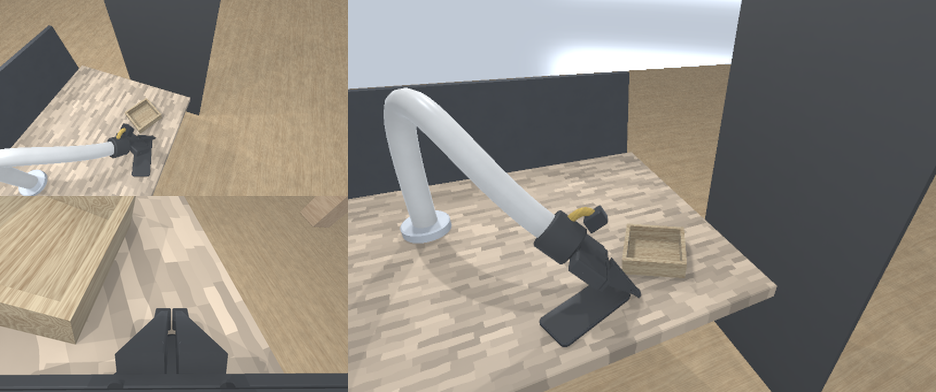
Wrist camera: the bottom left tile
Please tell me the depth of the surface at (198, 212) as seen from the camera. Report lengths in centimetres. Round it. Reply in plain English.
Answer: The range from the camera to the surface at (198, 212) is 169 centimetres.
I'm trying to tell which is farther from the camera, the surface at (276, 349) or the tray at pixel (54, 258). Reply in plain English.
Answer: Comparing the surface at (276, 349) with the tray at pixel (54, 258), the object at greater depth is the surface at (276, 349).
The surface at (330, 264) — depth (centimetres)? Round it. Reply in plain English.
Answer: In camera coordinates, the surface at (330, 264) has a depth of 203 centimetres.
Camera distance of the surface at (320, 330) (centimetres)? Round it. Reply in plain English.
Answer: Relative to the camera, the surface at (320, 330) sits at a depth of 140 centimetres.
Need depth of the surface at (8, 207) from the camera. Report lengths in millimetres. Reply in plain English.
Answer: In this image, the depth of the surface at (8, 207) is roughly 142 millimetres.
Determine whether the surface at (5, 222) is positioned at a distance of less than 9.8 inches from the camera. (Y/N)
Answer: Y.
